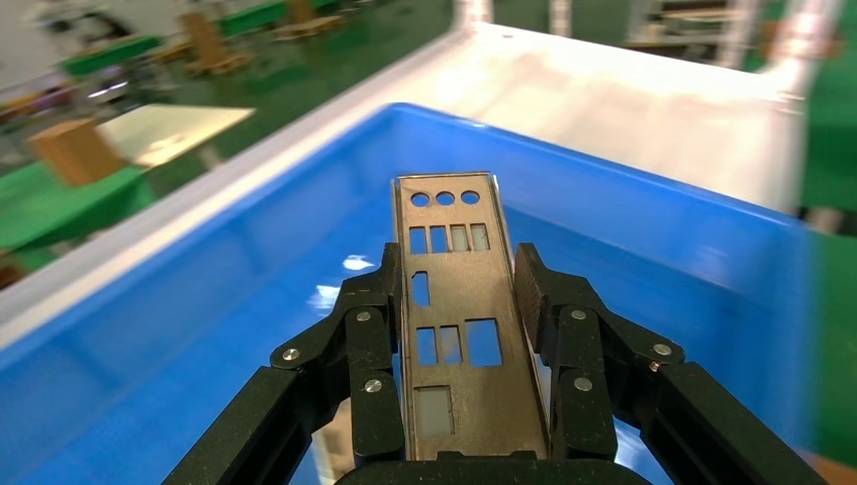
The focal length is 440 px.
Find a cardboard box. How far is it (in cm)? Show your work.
Position in the image: (73, 149)
Opposite edges: (52, 169), (100, 136)
Size in pixels = √((100 - 52)² + (169 - 136)²) = 58 px
True size ≈ 16.5 cm
Distance = focal length · true size / size in pixels = 440 · 16.5 / 58 = 125.2 cm
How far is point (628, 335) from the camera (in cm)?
11.2
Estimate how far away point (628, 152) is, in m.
0.495
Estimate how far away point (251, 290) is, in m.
0.346
